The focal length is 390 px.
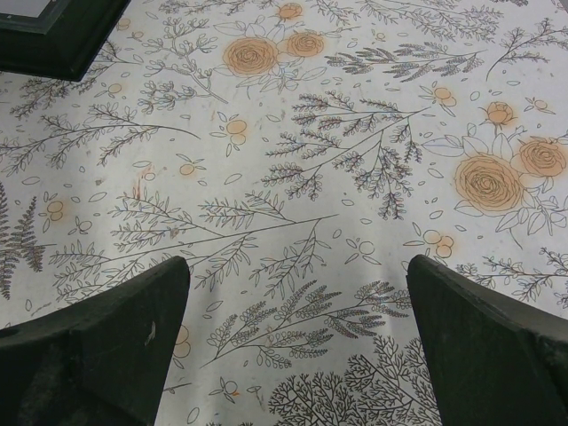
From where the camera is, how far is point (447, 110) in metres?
0.246

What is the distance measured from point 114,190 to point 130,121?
0.053 m

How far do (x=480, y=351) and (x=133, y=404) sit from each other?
8.9 cm

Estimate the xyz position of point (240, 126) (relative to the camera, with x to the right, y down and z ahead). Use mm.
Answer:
(-28, -55, 248)

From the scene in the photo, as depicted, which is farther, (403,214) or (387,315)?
(403,214)

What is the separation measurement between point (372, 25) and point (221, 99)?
13.0cm

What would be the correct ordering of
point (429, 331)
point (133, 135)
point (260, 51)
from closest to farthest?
point (429, 331) → point (133, 135) → point (260, 51)

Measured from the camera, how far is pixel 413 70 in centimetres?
26.3

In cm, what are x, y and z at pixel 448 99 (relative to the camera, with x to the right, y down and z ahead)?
(10.9, -7.5, 25.0)

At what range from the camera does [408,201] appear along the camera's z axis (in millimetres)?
217

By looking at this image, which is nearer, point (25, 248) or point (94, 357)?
point (94, 357)

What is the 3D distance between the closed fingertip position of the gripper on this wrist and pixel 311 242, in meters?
0.060

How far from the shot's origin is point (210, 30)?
0.292m

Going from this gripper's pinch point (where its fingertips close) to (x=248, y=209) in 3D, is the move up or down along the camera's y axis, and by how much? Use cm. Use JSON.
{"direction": "up", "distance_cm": 2.2}

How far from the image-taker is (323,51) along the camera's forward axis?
276 mm

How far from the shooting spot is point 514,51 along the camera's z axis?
0.878 feet

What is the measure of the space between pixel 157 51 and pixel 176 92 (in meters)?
0.045

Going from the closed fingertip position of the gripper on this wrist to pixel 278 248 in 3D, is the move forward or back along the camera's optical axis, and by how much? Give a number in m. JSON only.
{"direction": "forward", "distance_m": 0.059}

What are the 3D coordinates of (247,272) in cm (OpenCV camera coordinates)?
(-1.9, 3.1, 20.3)

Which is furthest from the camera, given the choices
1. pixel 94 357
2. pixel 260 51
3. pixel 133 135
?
pixel 260 51

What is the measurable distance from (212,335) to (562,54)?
30.0cm

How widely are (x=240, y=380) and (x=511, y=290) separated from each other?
0.469ft

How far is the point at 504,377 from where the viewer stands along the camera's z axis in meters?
0.077

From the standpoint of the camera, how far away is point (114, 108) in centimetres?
26.0

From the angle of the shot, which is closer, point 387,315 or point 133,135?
point 387,315

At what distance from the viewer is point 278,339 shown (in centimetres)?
18.6

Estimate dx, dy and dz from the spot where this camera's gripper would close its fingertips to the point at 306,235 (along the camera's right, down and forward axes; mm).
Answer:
(7, -8, 62)
